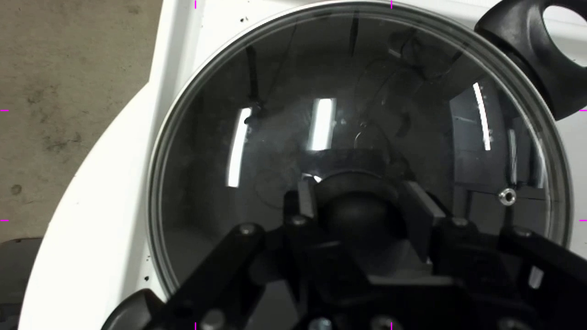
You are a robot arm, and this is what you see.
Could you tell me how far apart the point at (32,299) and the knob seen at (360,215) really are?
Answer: About 38.4cm.
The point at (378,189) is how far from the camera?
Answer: About 17.7cm.
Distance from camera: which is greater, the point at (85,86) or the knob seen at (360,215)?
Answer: The point at (85,86).
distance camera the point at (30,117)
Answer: About 111.4cm.
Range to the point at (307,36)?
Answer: About 22.3cm.
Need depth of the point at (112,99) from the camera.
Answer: About 110.0cm.
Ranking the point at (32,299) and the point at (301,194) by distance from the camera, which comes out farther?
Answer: The point at (32,299).
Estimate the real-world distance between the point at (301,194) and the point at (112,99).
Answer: About 114.4cm.
